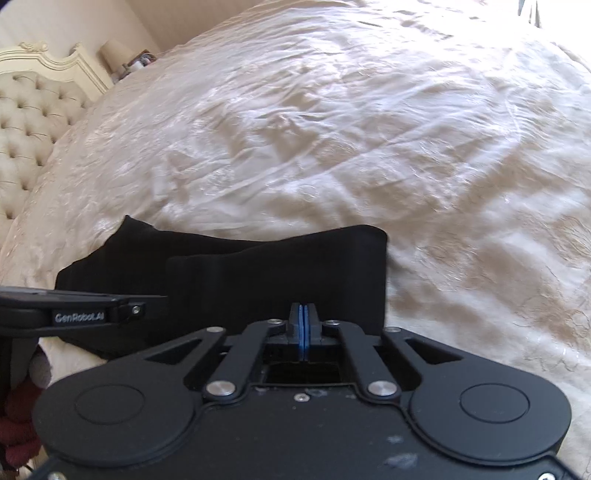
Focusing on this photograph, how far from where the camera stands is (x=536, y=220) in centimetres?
17.7

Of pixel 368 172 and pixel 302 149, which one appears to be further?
pixel 302 149

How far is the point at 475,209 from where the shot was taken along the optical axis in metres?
0.207

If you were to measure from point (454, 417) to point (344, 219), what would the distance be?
0.221m

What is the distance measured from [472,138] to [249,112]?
33.6 centimetres

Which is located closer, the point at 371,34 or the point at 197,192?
the point at 197,192

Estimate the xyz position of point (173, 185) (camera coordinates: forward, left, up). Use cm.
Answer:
(39.2, 20.4, 9.0)

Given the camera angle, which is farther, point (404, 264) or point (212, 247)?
point (212, 247)

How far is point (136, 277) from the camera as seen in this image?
0.299 m

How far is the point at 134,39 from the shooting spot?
1539 millimetres

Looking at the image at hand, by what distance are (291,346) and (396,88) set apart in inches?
14.43

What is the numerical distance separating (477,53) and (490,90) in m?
0.143

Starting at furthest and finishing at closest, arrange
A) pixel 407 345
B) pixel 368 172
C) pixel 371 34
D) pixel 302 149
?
pixel 371 34 → pixel 302 149 → pixel 368 172 → pixel 407 345

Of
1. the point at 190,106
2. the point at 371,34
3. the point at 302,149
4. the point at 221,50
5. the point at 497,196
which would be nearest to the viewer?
the point at 497,196

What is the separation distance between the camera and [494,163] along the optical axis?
0.700 feet

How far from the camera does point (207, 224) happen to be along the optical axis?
0.314 m

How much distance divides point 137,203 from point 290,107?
29.7 centimetres

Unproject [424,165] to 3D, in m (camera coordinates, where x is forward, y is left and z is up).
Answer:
(0.246, -0.119, 0.076)

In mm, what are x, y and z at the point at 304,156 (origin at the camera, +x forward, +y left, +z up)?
(317, -1, 103)

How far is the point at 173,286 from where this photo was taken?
0.255 meters

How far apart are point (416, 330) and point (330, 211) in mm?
135

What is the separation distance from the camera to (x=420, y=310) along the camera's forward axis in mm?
193

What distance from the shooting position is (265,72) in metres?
0.477
